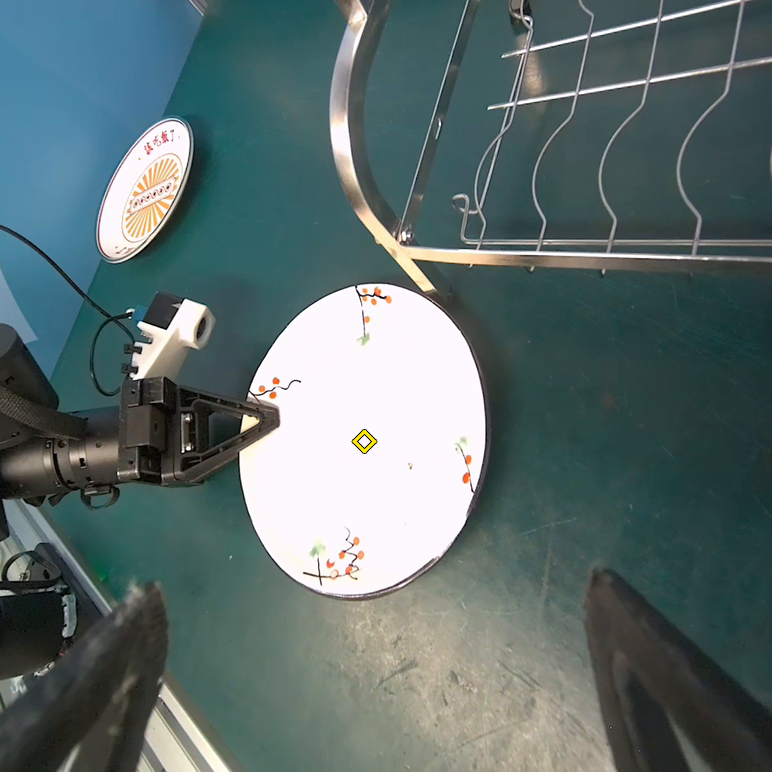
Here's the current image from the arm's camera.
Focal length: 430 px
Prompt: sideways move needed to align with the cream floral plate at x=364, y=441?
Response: Right 4 millimeters.

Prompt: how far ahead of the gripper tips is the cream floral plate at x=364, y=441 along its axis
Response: Roughly 180 millimeters.

